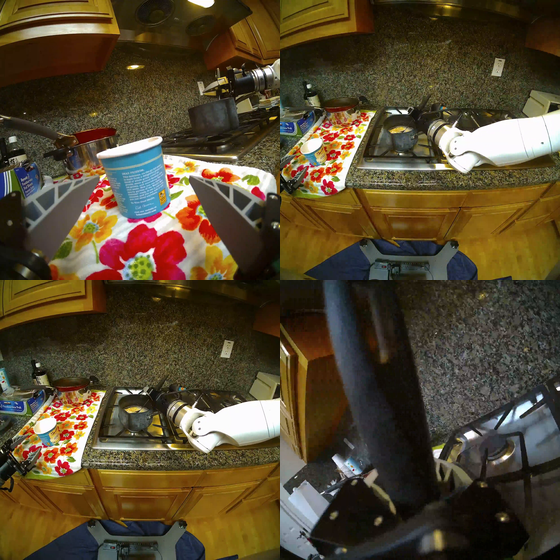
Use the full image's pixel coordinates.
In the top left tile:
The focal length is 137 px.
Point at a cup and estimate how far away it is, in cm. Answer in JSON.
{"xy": [135, 180], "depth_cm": 14.5}
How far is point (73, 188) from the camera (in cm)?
8.1
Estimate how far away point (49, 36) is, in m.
0.345
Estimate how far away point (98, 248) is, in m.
0.118
